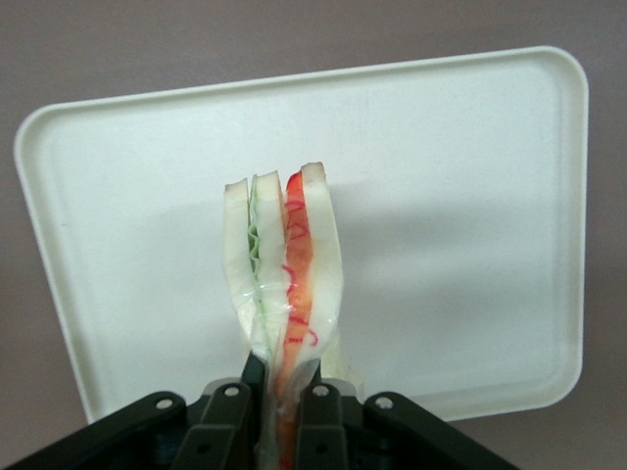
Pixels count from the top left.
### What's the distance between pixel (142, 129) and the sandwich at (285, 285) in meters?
0.184

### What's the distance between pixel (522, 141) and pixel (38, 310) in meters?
0.371

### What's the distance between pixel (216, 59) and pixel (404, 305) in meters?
0.218

